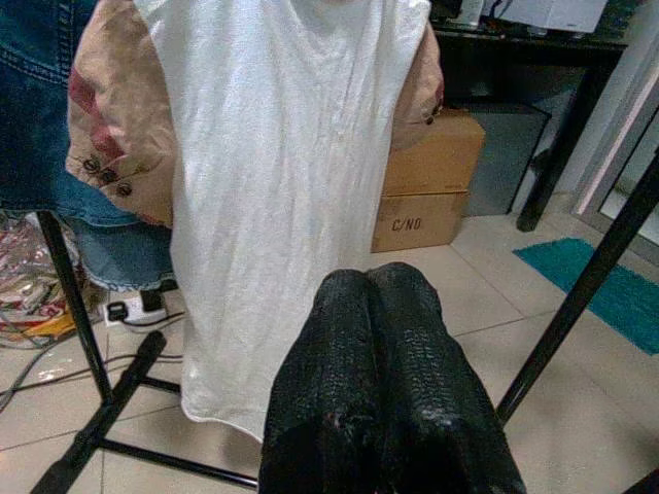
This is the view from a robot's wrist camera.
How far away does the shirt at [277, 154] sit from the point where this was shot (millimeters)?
I'd say 400 millimeters.
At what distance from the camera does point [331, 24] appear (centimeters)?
38.5 centimeters, roughly.
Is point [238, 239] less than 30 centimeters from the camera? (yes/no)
no
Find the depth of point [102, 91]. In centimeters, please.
Approximately 29.5 centimeters.
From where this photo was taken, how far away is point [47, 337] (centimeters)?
Roughly 95.0 centimeters from the viewpoint.
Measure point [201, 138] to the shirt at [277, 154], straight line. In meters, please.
roughly 0.073 meters
